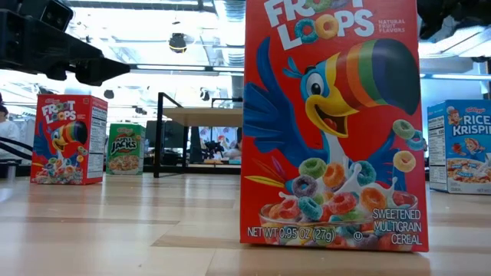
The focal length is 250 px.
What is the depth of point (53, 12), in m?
0.359
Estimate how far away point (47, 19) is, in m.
0.355
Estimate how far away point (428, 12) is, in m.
0.426
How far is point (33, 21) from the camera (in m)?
0.297
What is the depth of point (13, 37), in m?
0.289
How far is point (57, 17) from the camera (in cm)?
37.0
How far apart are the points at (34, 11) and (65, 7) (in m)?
0.043
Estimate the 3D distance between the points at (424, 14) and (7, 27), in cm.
59.8
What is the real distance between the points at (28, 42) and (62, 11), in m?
0.112
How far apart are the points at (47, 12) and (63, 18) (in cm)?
2.8
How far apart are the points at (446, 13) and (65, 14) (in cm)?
61.9
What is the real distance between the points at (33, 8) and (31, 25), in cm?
7.2
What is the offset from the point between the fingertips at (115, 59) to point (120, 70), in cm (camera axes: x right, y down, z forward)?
-1.2, 0.5, 3.8
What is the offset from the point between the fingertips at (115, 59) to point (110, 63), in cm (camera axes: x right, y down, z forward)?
-2.8, -0.6, 4.0
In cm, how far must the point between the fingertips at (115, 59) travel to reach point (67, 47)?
6.2
